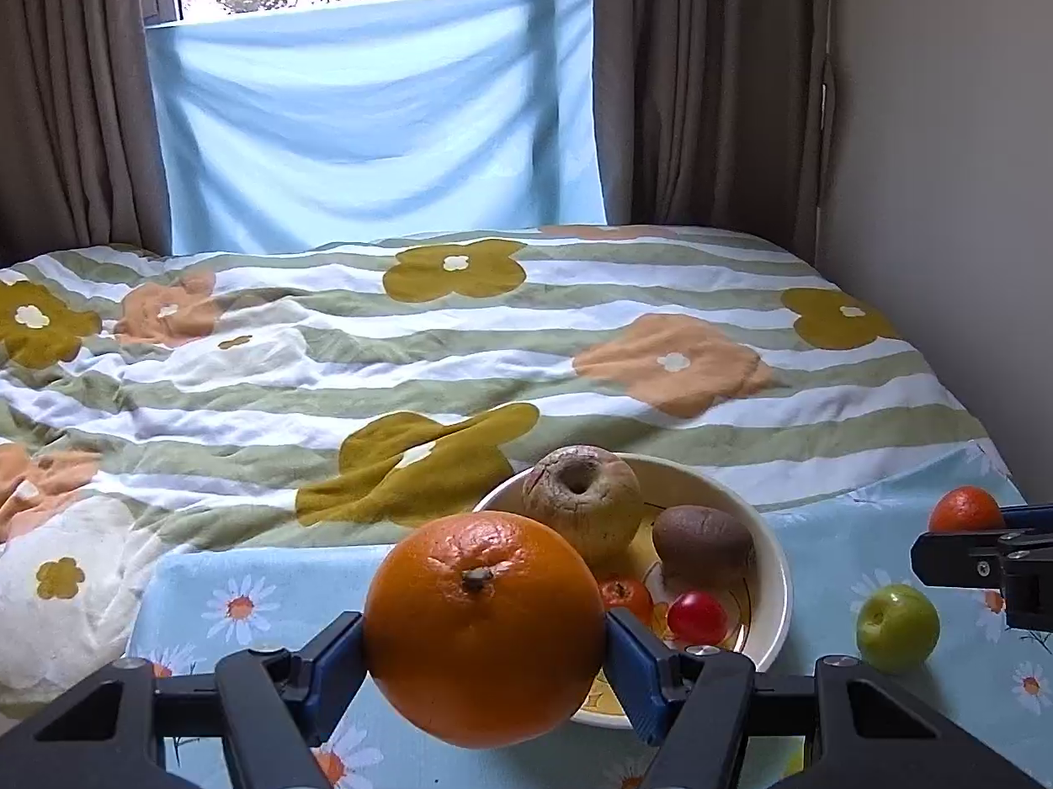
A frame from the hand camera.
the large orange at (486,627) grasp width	5.3 cm
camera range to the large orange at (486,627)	12.5 cm
